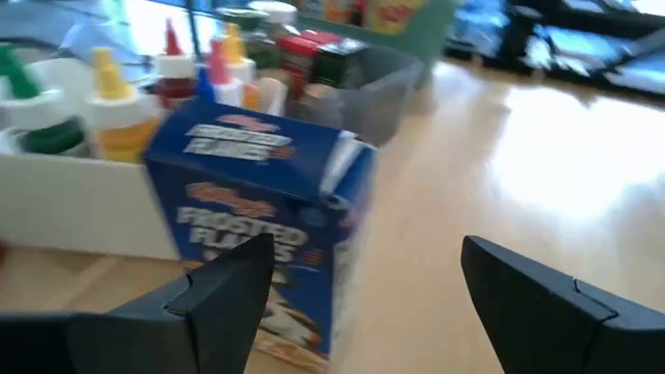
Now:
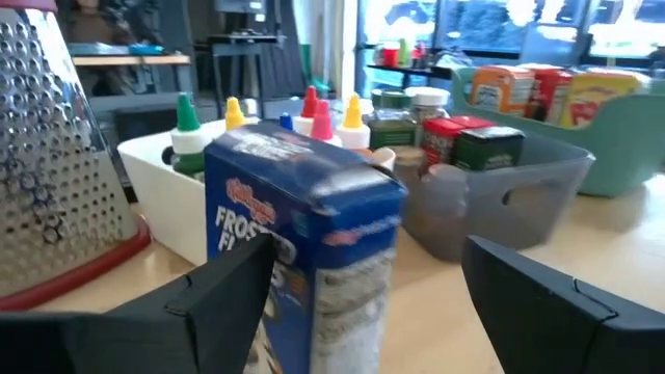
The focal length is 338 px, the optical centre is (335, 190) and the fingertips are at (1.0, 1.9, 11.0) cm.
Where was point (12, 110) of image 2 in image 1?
out of view
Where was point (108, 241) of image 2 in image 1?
out of view
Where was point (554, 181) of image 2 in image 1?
[402, 87]
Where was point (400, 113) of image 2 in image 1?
[255, 35]
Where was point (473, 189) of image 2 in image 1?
[346, 104]
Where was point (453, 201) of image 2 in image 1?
[330, 115]
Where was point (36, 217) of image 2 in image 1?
out of view
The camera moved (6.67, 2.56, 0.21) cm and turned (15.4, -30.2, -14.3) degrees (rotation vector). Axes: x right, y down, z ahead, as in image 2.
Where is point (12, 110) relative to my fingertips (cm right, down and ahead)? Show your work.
Match in image 1: out of view, so can't triangulate
Depth by eye ≈ 20.5 cm
Right of the camera ≈ -19.8 cm
Down from the camera ≈ -4.9 cm
Offset = (right, down, depth) − fingertips = (-19.8, -4.9, 20.5) − (1.0, 1.9, 11.0) = (-20.8, -6.8, 9.5) cm
Between the fingers? no
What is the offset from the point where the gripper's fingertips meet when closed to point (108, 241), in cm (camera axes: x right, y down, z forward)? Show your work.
Match in image 1: out of view, so can't triangulate
Depth by eye ≈ 26.3 cm
Right of the camera ≈ -17.9 cm
Down from the camera ≈ 4.0 cm
Offset = (right, down, depth) − fingertips = (-17.9, 4.0, 26.3) − (1.0, 1.9, 11.0) = (-18.9, 2.1, 15.3) cm
Between the fingers? no
